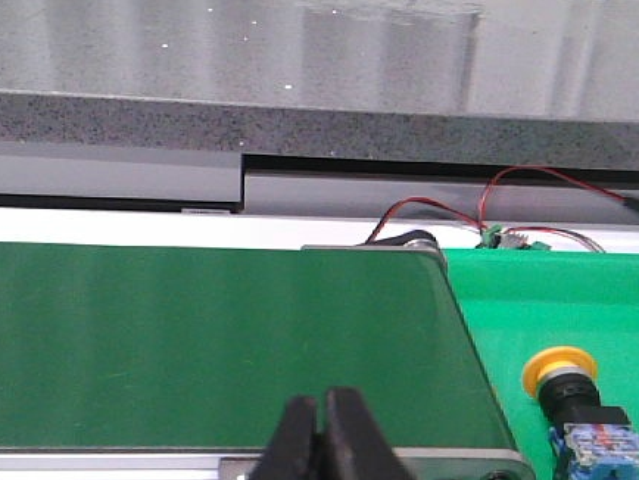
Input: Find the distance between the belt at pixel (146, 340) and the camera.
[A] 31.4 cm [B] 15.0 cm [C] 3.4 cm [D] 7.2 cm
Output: [A] 31.4 cm
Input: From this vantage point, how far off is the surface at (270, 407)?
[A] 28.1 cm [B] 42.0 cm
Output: [A] 28.1 cm
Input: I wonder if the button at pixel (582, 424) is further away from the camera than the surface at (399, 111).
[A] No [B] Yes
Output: [A] No
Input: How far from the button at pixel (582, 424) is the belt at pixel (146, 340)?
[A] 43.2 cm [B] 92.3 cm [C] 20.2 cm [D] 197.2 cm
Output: [C] 20.2 cm
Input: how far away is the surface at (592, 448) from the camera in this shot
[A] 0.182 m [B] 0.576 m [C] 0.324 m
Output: [C] 0.324 m
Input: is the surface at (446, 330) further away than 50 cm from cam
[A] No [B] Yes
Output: [A] No
